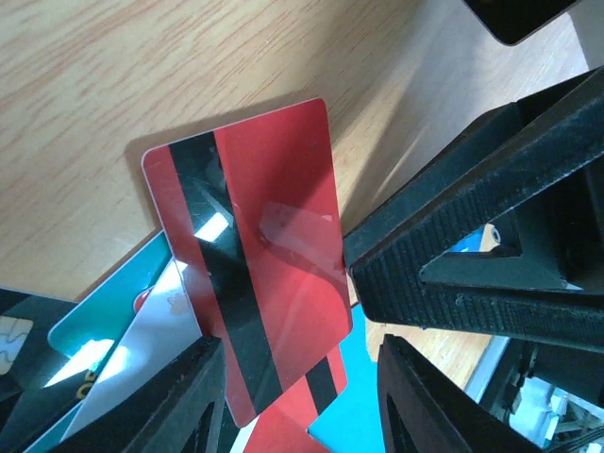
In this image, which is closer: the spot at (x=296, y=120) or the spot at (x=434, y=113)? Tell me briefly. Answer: The spot at (x=296, y=120) is nearer.
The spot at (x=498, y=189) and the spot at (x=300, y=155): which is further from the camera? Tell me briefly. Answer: The spot at (x=300, y=155) lies farther out.
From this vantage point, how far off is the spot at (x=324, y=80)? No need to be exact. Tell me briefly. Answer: Its depth is about 10 cm.
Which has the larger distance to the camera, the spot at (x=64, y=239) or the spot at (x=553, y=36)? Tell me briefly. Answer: The spot at (x=553, y=36) is further.
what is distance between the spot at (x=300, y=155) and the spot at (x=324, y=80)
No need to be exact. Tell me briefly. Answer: About 2 cm apart.
